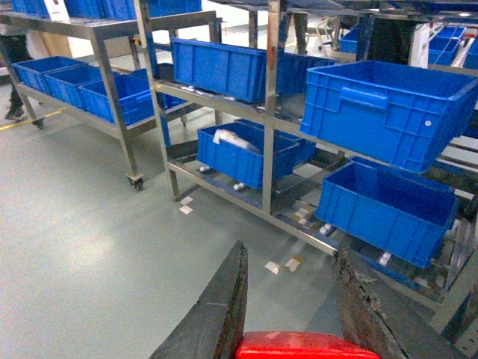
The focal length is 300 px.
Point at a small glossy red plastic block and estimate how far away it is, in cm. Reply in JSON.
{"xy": [259, 344], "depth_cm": 6.2}
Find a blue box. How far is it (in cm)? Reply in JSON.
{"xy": [402, 215], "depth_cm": 96.3}
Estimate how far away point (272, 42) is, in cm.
84.8
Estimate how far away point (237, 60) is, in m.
1.053
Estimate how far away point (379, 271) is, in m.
0.969
